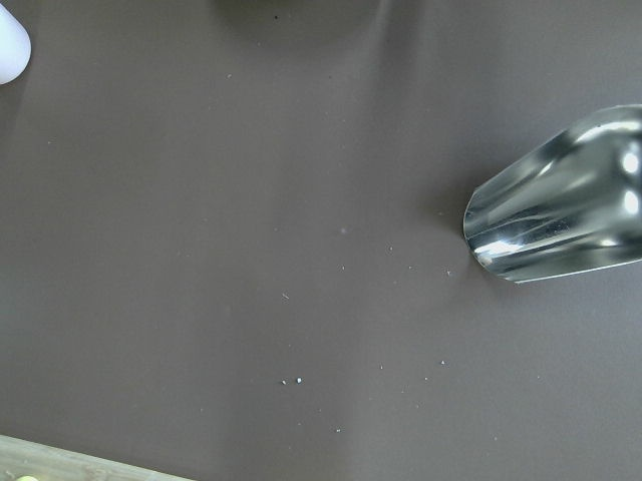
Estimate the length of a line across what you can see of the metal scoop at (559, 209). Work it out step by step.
Actual size: about 9.0 cm
Edge pixels: (547, 141), (571, 273)
Size in pixels = sqrt((571 - 547)^2 + (273 - 141)^2) = 134 px
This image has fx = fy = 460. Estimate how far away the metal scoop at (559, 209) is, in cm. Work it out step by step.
Distance from the camera = focal length * actual size / size in pixels = 460 * 9.0 / 134 = 30.9 cm
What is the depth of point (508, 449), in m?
0.317
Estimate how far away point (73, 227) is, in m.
0.358
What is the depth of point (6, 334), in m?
0.356
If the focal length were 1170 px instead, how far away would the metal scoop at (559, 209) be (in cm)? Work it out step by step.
Distance from the camera = focal length * actual size / size in pixels = 1170 * 9.0 / 134 = 78.6 cm
